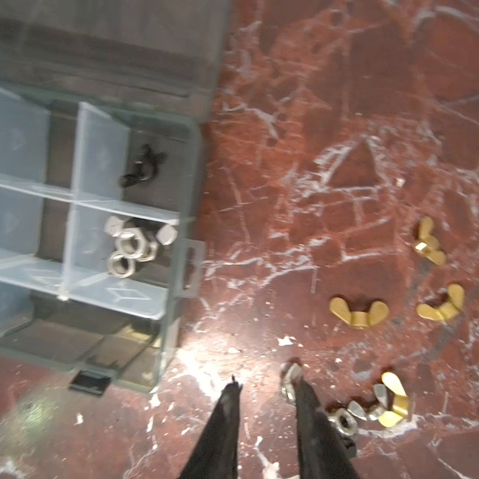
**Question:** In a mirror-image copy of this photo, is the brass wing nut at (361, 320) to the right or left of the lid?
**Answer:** Left

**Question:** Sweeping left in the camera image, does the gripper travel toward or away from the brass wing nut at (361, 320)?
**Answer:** Away from

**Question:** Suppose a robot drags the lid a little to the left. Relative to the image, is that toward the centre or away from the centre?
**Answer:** Away from the centre

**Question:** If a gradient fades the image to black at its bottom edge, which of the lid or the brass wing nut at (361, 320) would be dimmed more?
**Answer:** The brass wing nut

